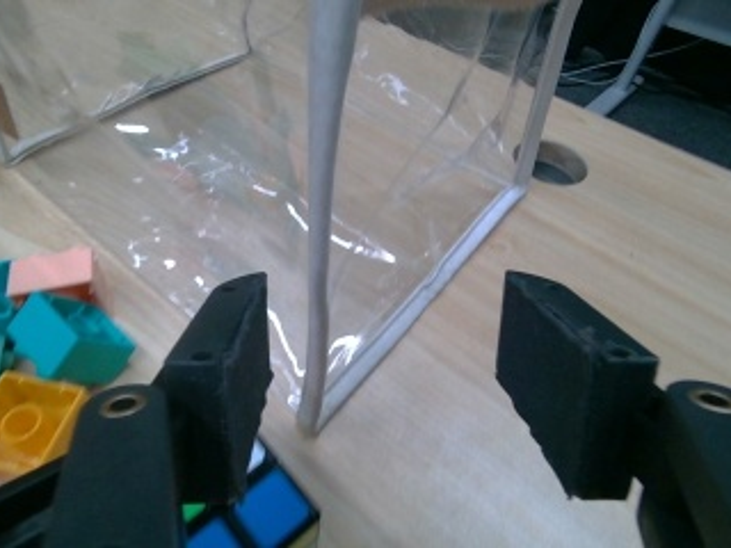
Operator: Let me know whether the point at 686,119 is farther from the camera than 400 cm. Reply YES or NO.
Robot: NO.
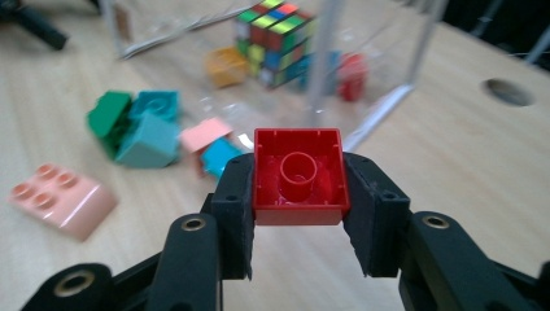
Operator: Let me know whether the point at 107,280 is farther from the camera than 3 cm. Reply YES or NO.
Robot: YES.
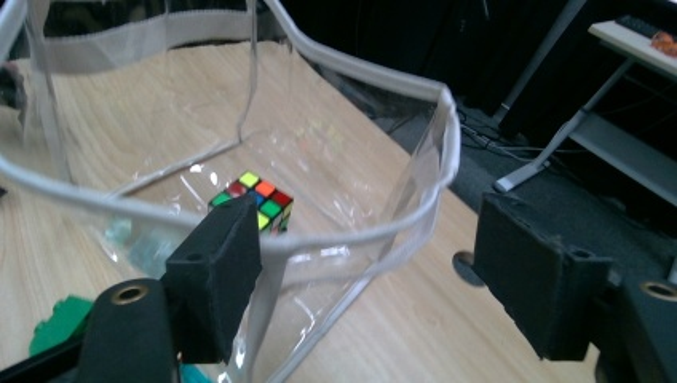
Operator: Let me know whether the point at 275,133 is farther from the camera than 20 cm. Reply YES or NO.
Robot: YES.
